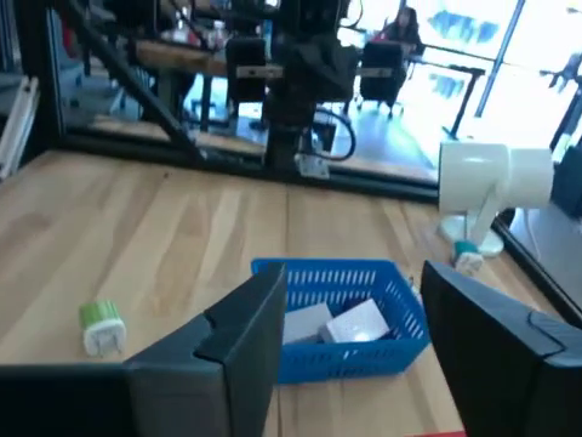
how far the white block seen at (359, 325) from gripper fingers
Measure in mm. 255 mm
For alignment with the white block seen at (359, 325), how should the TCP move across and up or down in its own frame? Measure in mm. right 20 mm / down 159 mm
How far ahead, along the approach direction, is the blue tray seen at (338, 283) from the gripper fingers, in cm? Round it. 27 cm
